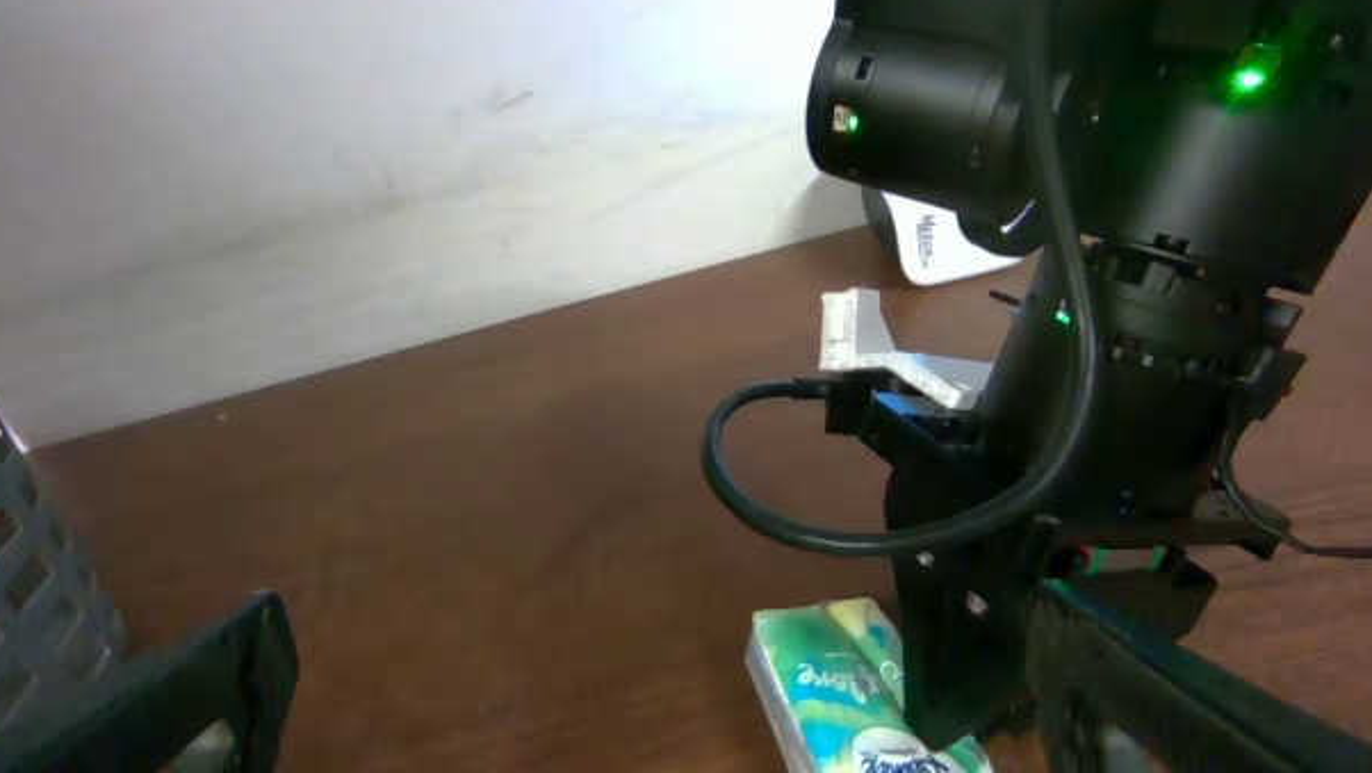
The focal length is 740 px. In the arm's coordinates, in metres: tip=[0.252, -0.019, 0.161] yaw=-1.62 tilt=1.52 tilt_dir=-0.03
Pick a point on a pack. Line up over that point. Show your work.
Pack: at (842, 680)
Going straight down, the gripper lands: below the image
Offset right in the image ≈ 0.026 m
Offset up in the image ≈ 0.094 m
Image right, in the arm's axes = (cos(yaw), sin(yaw)) = (cos(-1.62), sin(-1.62)) = (-0.049, -0.999)
Image up, in the arm's axes = (-sin(yaw), cos(yaw)) = (0.999, -0.049)
Move = offset right · image right + offset up · image up = 0.026 · (-0.049, -0.999) + 0.094 · (0.999, -0.049) = (0.093, -0.031) m
Goal = tip + move = (0.252, -0.019) + (0.093, -0.031) = (0.345, -0.050) m
Distance to move = √(0.093² + (-0.031)²) = 0.098 m
Lined up to begin with (within 0.02 m)? 0.098 ≥ 0.02, so no
